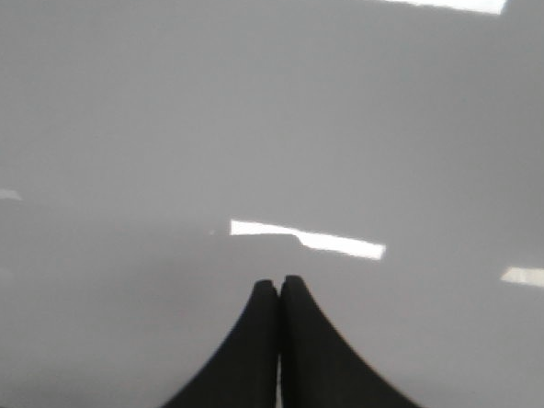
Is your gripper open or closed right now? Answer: My gripper looks closed, with its two dark fingers together.
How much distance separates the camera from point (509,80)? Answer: 20.2 cm
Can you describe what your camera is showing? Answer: The dark, pointed tips of my gripper rise from the bottom of the view against a blurry, mostly empty grey surface with a few bright, pale patches.
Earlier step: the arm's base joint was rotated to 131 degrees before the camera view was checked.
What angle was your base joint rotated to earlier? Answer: 131 degrees
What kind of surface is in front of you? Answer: It is a plain, smooth grey surface with a few bright white patches.
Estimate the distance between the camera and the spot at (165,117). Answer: 19.5 cm
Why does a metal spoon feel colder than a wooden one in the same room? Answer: Metal conducts heat away from your hand faster than wood does.
